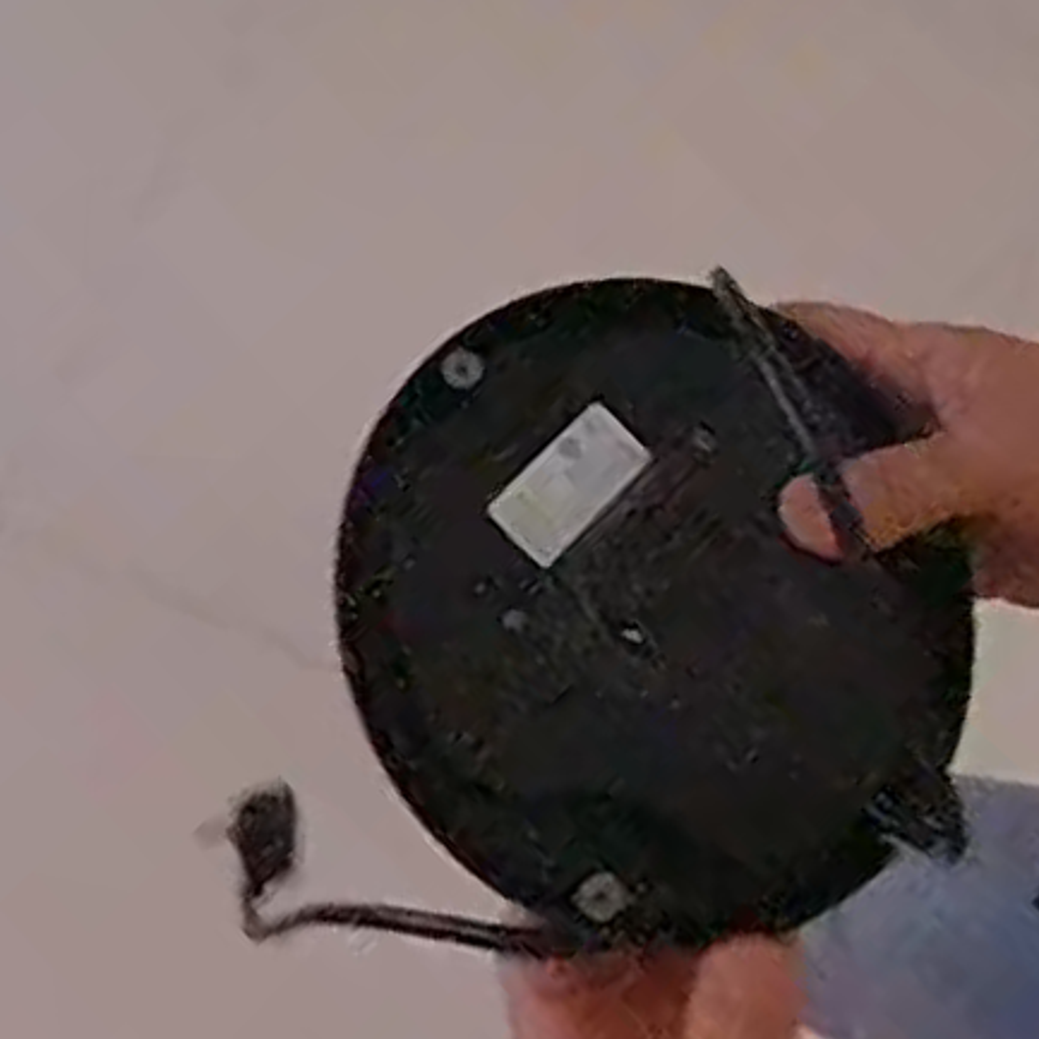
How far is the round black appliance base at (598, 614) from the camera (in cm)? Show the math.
Edge pixels: (227, 835), (965, 835)
True size ≈ 16.9 cm
Size in pixels = 965 - 227 = 738 px
Focal length ≈ 1460 px
Distance = focal length · true size / size in pixels = 1460 · 16.9 / 738 = 33.4 cm
